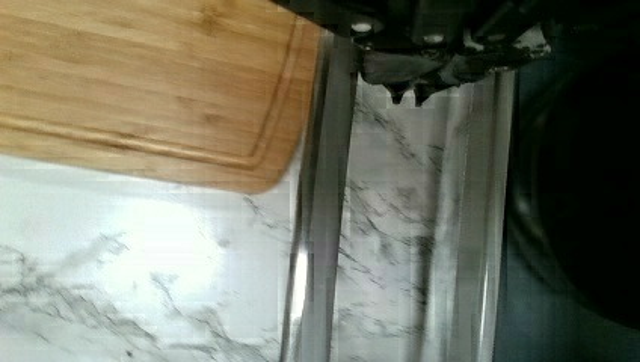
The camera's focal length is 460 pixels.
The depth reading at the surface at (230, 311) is 12.2 inches.
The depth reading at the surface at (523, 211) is 11.2 inches.
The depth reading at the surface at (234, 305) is 12.3 inches.
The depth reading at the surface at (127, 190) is 11.9 inches.
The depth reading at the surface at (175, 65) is 11.7 inches.
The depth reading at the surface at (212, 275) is 12.2 inches.
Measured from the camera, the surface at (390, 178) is 13.4 inches away.
